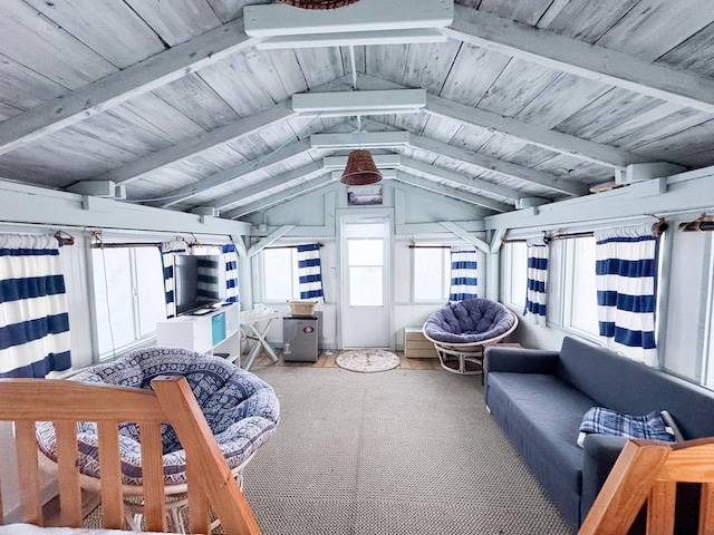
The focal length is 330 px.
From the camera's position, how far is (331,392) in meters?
3.78

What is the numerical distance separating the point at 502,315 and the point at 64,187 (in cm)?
478

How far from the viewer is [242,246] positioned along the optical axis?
5.24m

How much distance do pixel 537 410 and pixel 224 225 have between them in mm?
4152

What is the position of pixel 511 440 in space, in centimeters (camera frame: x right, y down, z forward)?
(127, 142, 269)

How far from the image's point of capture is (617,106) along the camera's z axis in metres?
1.77

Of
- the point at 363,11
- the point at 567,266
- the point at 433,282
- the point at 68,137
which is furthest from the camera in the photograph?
the point at 433,282

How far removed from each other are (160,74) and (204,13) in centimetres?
33

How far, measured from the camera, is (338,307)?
18.0 ft

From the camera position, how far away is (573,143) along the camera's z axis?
219cm

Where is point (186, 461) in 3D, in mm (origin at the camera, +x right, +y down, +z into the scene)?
(-396, 453, 764)

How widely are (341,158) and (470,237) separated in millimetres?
2377

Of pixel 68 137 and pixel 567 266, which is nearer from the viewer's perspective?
pixel 68 137

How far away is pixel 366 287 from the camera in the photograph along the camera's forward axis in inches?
218

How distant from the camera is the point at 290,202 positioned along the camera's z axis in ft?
17.8

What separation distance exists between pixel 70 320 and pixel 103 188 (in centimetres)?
107

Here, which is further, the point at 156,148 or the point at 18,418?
the point at 156,148

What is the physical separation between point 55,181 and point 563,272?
15.3ft

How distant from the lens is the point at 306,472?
7.95ft

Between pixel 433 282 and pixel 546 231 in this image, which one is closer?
pixel 546 231

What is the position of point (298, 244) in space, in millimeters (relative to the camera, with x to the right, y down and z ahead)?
(-962, -376, 5395)

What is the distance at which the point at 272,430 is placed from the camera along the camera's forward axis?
61.5 inches

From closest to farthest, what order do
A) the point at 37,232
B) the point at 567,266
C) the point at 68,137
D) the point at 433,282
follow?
the point at 68,137, the point at 37,232, the point at 567,266, the point at 433,282
